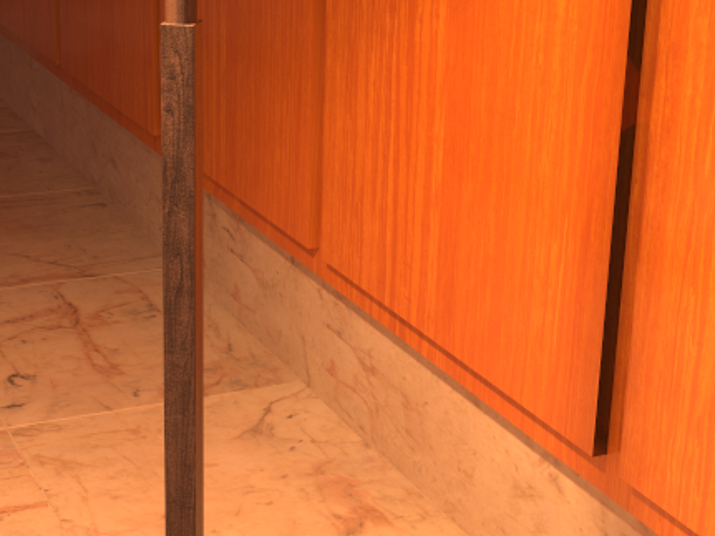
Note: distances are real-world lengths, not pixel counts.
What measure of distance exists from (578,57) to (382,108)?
1.62 feet

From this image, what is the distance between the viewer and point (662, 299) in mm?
1572

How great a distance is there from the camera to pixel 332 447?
2382mm

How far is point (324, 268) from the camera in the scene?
7.89 feet

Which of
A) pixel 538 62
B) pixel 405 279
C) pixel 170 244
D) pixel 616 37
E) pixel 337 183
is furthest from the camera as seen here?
pixel 337 183

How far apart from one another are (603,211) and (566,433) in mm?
287

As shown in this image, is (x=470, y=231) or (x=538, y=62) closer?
(x=538, y=62)

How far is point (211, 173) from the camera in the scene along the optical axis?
278 centimetres

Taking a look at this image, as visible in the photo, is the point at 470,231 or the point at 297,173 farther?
the point at 297,173

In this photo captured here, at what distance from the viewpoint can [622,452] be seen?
1.67m

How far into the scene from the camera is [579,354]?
1.72 m

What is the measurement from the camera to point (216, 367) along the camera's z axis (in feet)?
8.75

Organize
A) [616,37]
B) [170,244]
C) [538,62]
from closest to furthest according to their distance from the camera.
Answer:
[170,244] → [616,37] → [538,62]

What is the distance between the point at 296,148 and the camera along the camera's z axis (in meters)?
2.40

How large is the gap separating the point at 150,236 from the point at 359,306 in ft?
3.84

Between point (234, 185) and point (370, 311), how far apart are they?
0.52 metres

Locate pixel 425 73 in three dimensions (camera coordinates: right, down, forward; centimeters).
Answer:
(9, -26, 197)

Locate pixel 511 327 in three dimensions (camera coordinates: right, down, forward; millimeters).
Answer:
(190, 74, 1854)

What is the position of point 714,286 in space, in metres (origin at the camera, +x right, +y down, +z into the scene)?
(0.35, 0.02, 1.49)

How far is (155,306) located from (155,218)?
41 cm

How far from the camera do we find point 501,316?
1872 mm

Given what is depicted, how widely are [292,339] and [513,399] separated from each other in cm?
84

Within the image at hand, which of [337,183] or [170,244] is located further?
[337,183]
